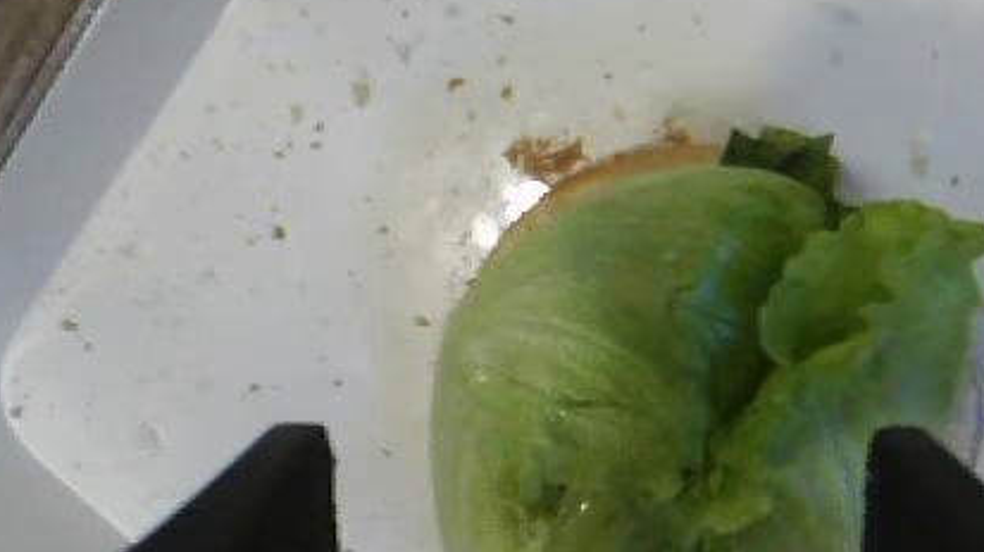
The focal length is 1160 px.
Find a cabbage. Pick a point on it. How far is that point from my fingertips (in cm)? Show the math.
Where the fingertips would meet: at (600, 516), depth ≈ 11.9 cm
Cabbage: at (677, 360), depth ≈ 17.1 cm
Forward = object depth − fingertip depth = 17.1 − 11.9 = 5.2 cm
Right of the fingertips ≈ 1.1 cm
Down from the fingertips ≈ -0.9 cm
Distance = √(forward² + right² + down²) = √(5.2² + 1.1² + (-0.9)²) = 5.4 cm
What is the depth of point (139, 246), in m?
0.239
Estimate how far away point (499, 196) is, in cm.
22.0
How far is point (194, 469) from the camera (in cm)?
24.6
